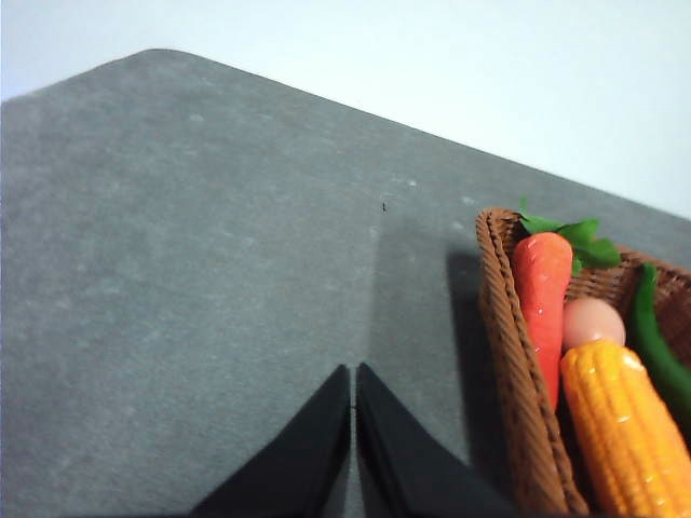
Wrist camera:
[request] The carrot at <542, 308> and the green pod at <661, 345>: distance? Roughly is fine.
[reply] 11 centimeters
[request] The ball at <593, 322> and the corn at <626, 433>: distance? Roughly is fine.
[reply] 10 centimeters
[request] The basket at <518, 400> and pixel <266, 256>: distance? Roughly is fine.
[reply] 21 centimeters
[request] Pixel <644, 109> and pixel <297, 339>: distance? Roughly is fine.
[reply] 64 centimeters
